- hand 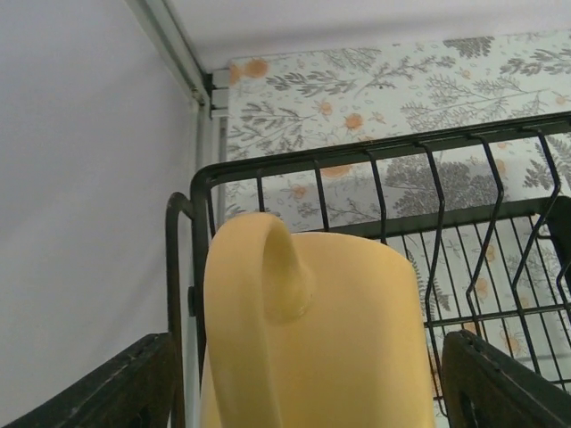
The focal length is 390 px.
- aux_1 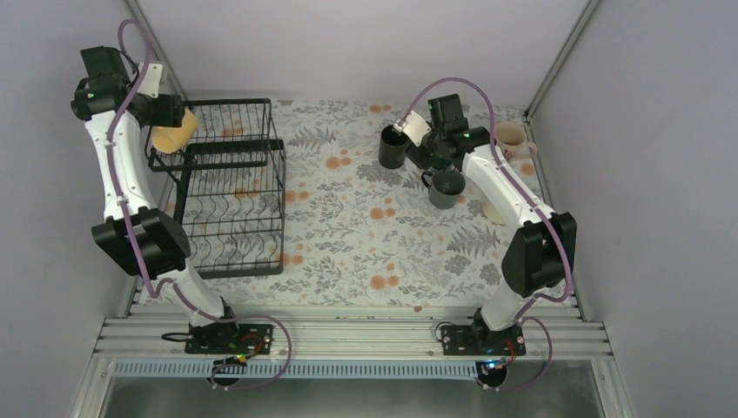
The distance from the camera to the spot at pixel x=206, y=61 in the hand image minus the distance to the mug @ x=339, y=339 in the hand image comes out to 386 mm.
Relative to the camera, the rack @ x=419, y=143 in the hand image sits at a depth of 166 mm.
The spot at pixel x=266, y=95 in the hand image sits 469 mm from the camera.
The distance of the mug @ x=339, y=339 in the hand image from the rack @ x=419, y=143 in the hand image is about 98 mm.
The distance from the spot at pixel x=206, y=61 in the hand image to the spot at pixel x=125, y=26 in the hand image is 147 mm.
